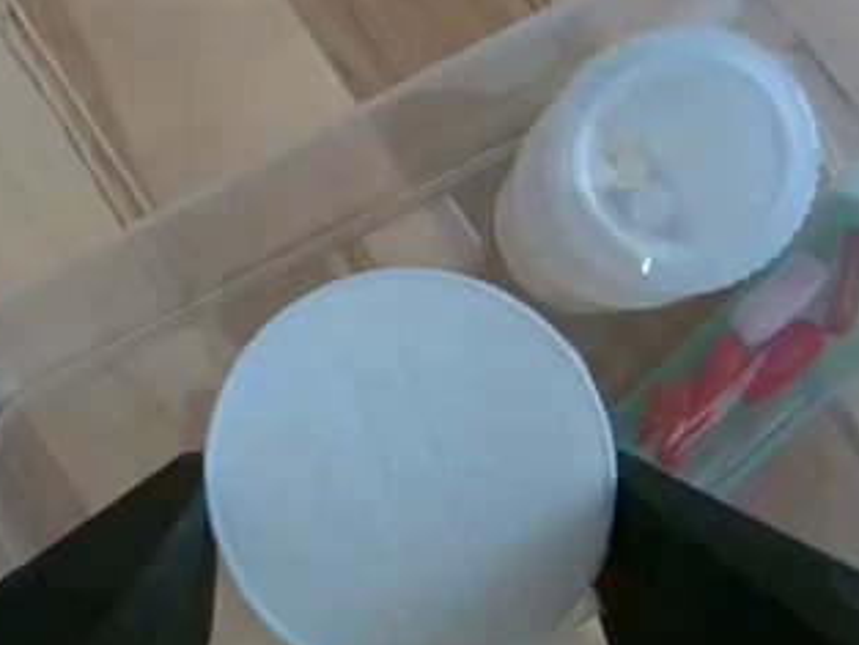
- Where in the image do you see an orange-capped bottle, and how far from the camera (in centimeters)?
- No orange-capped bottle visible.
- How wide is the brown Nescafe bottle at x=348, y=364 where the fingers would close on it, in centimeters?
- Not in frame.
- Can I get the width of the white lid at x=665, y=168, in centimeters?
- 2.9 cm.
